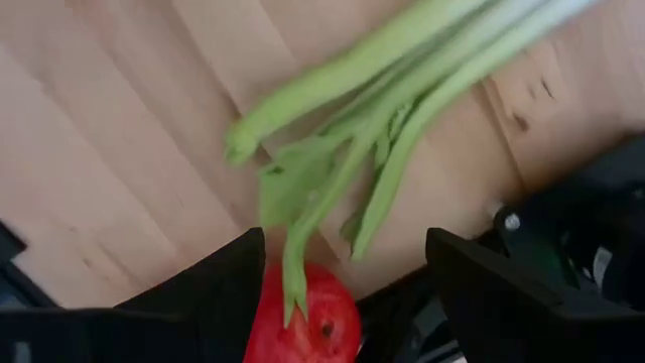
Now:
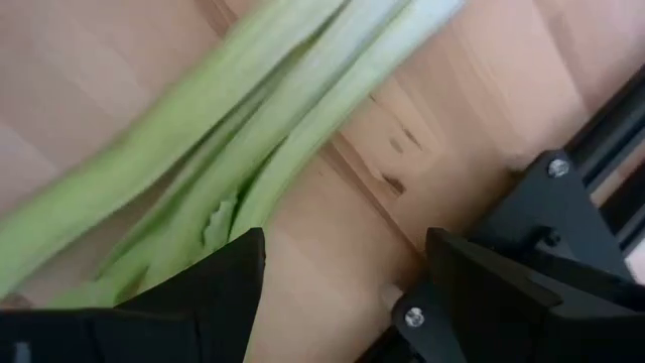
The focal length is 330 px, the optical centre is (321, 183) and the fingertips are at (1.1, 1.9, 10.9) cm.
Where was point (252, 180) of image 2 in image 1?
[425, 96]
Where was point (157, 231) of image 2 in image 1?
[359, 115]
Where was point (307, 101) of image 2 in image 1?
[482, 43]
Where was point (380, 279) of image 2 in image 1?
[488, 194]
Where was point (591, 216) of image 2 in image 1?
out of view
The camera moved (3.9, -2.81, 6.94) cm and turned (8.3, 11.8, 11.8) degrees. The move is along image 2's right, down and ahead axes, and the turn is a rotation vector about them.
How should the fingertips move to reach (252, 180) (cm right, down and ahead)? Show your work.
Same point in image 1: (425, 96)
Lens distortion: small
With the camera's turn undone = (425, 96) rotated by (-8.3, -11.8, -11.8) degrees = (339, 136)
Parallax in x = 339 - 252 = 87 px
Pixels from centre = 339 - 321 = 18 px
Depth = (focal length * move right - pixels from centre * move ahead) / parallax = (330 * 3.9 - 18 * 6.94) / 87 = (1287 - 124.92) / 87 = 1162.08 / 87 = 13.4 cm
Right of the camera = (x - centre x) * depth / focal length = (252 - 321) * 13.4 / 330 = -2.8 cm
Down from the camera = (y - centre y) * depth / focal length = (180 - 183) * 13.4 / 330 = -0.1 cm
From the fingertips = (right, down, depth) - fingertips = (-2.8, -0.1, 13.4) - (1.1, 1.9, 10.9) = (-3.9, -2.0, 2.5) cm
If I closed now, would that point be between the fingertips? no
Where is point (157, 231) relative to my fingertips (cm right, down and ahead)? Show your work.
Same point in image 1: (359, 115)
Lens distortion: small
With the camera's turn undone = (359, 115) rotated by (-8.3, -11.8, -11.8) degrees = (281, 164)
Parallax in x = 281 - 157 = 124 px
Pixels from centre = 281 - 321 = -40 px
Depth = (focal length * move right - pixels from centre * move ahead) / parallax = (330 * 3.9 - (-40) * 6.94) / 124 = (1287 - (-277.6)) / 124 = 1564.6 / 124 = 12.6 cm
Right of the camera = (x - centre x) * depth / focal length = (157 - 321) * 12.6 / 330 = -6.3 cm
Down from the camera = (y - centre y) * depth / focal length = (231 - 183) * 12.6 / 330 = 1.8 cm
From the fingertips = (right, down, depth) - fingertips = (-6.3, 1.8, 12.6) - (1.1, 1.9, 10.9) = (-7.4, -0.1, 1.7) cm
If I closed now, would that point be between the fingertips? no
